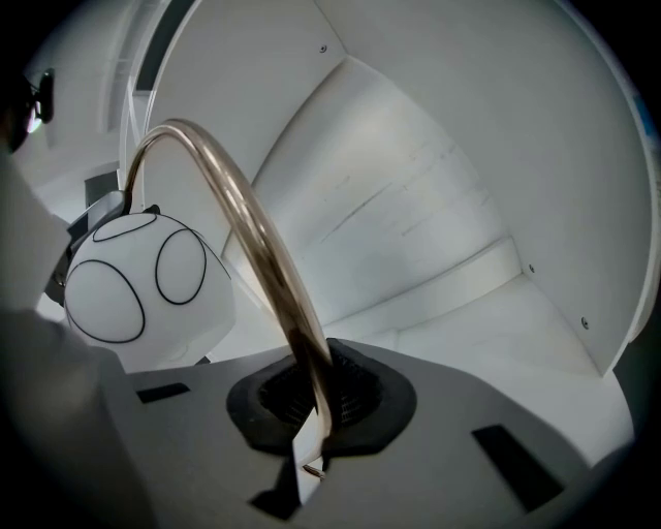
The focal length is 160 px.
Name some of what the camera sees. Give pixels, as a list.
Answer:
- white globe shade [144, 285]

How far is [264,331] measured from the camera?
0.514 metres

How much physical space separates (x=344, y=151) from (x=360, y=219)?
0.436ft

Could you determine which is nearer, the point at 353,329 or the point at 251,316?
the point at 353,329

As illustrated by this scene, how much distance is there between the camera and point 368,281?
1.115 feet

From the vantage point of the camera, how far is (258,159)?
295 mm

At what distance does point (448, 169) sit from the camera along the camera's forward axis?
0.645 feet

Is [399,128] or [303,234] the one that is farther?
[303,234]

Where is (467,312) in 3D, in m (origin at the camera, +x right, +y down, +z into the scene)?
(0.262, 0.098, 0.236)

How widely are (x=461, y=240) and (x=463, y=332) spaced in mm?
164

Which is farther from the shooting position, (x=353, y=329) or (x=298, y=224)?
(x=353, y=329)

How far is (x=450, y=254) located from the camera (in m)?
0.246

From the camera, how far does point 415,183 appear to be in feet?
0.753

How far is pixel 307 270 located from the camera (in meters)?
0.400

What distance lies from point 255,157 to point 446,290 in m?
0.485

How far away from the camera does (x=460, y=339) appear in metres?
0.209

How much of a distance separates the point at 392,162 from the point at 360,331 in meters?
0.396

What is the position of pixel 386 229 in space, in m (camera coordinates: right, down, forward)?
(0.105, -0.060, 0.282)
